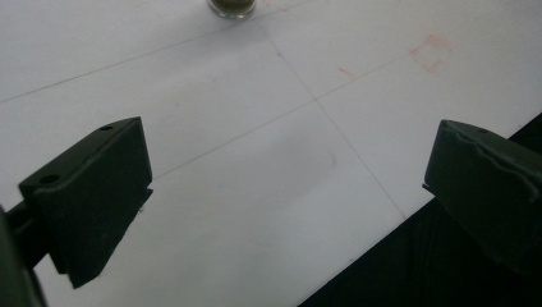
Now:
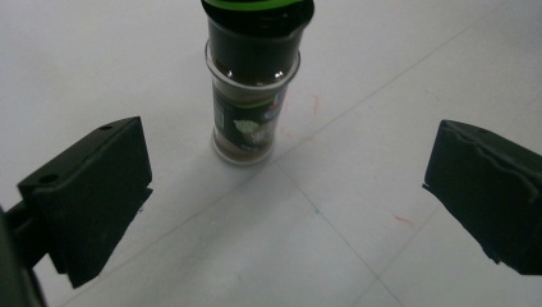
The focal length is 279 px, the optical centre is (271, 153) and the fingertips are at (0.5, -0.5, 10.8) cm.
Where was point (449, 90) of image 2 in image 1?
out of view
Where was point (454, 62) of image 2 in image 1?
out of view
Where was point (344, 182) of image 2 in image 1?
[305, 41]
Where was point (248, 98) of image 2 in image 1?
out of view
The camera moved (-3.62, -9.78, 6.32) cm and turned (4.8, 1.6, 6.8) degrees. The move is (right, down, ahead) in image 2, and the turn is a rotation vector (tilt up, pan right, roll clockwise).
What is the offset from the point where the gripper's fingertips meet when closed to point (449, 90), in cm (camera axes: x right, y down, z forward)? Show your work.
Match in image 1: out of view, so can't triangulate
Estimated depth ≈ 24.1 cm
Right of the camera ≈ 15.6 cm
Down from the camera ≈ -5.6 cm
Offset = (right, down, depth) - fingertips = (15.6, -5.6, 24.1) - (0.5, -0.5, 10.8) = (15.1, -5.1, 13.3) cm
Between the fingers? no
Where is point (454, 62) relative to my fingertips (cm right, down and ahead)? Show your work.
Match in image 1: out of view, so can't triangulate
Estimated depth ≈ 26.1 cm
Right of the camera ≈ 17.4 cm
Down from the camera ≈ -8.7 cm
Offset = (right, down, depth) - fingertips = (17.4, -8.7, 26.1) - (0.5, -0.5, 10.8) = (16.9, -8.2, 15.3) cm
Between the fingers? no
